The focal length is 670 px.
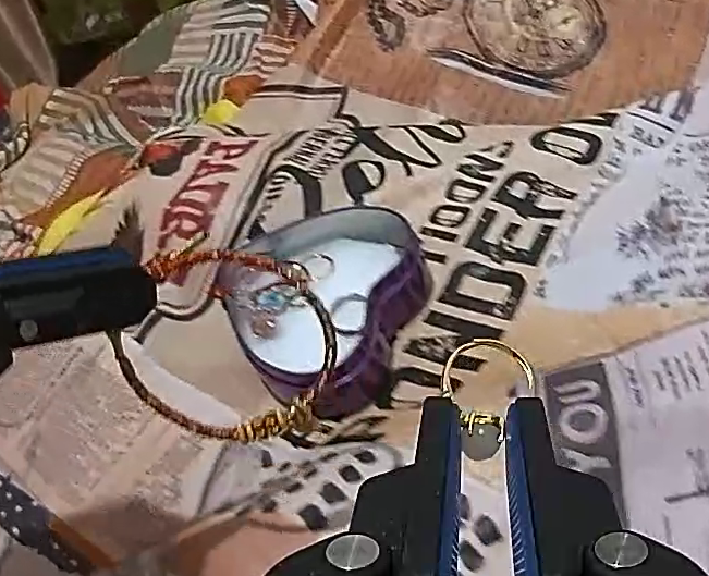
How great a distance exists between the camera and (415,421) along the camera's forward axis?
25.8cm

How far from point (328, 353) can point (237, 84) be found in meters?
0.78

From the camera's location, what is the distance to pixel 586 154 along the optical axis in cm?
36.0

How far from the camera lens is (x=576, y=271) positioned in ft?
1.01

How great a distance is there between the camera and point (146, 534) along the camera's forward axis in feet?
0.88

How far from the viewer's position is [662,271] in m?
0.28

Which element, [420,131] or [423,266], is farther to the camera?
[420,131]

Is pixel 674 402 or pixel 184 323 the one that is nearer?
pixel 674 402

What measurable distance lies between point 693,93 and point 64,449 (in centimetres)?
42.1

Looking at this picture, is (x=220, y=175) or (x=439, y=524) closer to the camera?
(x=439, y=524)

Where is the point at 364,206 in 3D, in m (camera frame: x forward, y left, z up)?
(0.371, -0.005, 0.045)

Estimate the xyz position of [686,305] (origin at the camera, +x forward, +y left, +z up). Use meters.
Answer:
(0.252, -0.135, -0.008)

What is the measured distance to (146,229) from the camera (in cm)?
41.2

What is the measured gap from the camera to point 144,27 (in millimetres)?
1241

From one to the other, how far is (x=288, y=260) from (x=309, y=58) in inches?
12.09

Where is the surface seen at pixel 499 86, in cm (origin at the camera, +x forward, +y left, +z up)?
(53.7, -11.8, 16.9)

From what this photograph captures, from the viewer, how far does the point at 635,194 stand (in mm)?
334

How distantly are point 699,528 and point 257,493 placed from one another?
173mm

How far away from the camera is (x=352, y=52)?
58.0 centimetres

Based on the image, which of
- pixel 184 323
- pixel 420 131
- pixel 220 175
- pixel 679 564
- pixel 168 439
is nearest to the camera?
pixel 679 564

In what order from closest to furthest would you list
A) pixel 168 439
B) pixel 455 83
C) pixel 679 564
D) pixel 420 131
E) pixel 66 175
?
pixel 679 564 < pixel 168 439 < pixel 420 131 < pixel 455 83 < pixel 66 175

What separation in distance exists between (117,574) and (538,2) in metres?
0.55

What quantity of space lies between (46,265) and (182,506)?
0.15 meters
